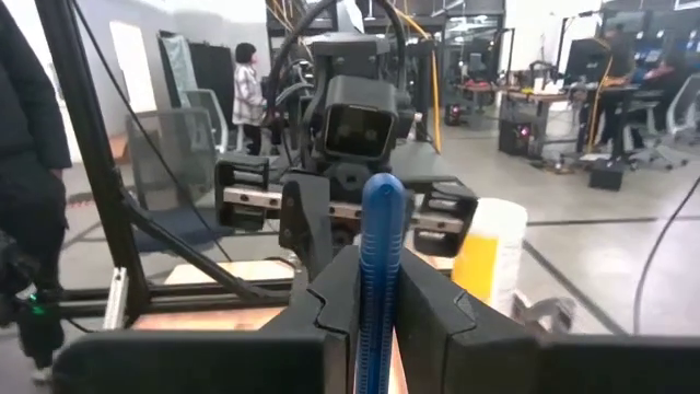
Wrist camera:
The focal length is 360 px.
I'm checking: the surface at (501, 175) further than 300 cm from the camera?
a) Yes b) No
a) Yes
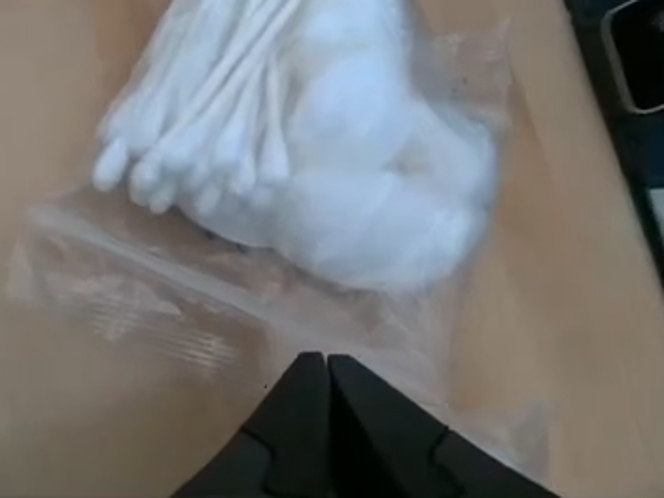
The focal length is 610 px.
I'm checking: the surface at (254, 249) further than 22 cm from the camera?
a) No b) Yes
a) No
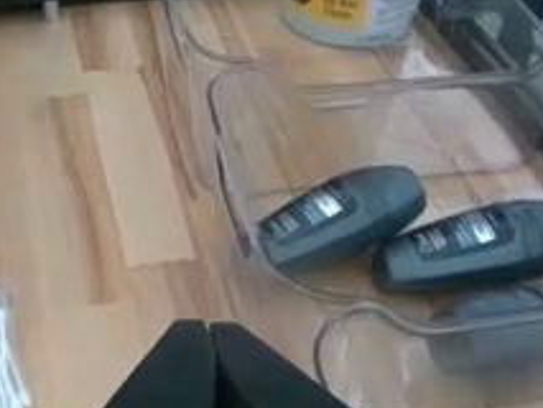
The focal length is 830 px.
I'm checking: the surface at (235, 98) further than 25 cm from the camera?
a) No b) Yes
b) Yes
